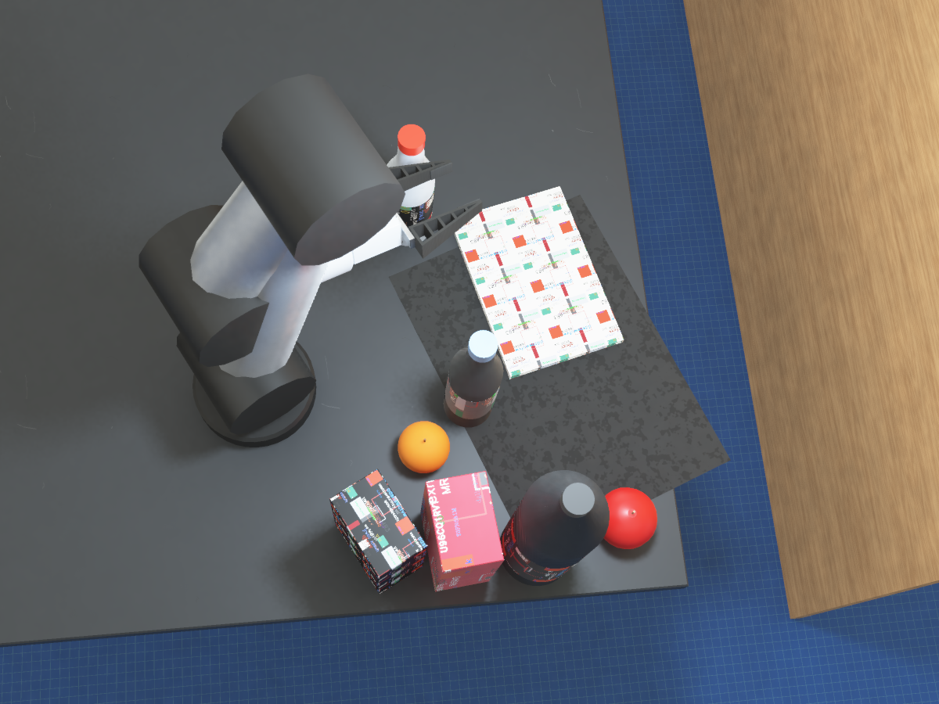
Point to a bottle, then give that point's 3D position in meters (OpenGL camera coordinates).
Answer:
(554, 527), at (0.081, -0.168, -1.084)

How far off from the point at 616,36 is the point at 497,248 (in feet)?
3.580

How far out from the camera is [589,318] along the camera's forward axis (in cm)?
142.9

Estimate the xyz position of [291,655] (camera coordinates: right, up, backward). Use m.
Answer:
(-0.303, -0.518, -1.935)

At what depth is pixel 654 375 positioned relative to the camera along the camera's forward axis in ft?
4.666

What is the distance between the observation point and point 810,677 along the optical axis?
1.986m

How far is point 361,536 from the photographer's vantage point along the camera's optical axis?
1175mm

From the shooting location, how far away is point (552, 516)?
1079 mm

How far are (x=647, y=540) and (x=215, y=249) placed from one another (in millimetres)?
607

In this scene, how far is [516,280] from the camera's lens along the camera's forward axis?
1438mm

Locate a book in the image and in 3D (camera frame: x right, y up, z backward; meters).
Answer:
(537, 282), at (0.086, 0.088, -1.439)

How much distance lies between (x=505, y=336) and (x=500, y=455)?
149 millimetres

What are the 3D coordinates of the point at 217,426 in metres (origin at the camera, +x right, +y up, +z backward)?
(-0.294, -0.087, -1.327)

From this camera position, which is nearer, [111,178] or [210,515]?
[210,515]

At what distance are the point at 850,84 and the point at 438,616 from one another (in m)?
1.091

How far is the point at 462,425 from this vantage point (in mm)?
1379

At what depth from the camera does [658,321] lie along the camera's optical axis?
2174 millimetres

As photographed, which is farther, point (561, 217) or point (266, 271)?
point (561, 217)

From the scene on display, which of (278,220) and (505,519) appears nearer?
(278,220)
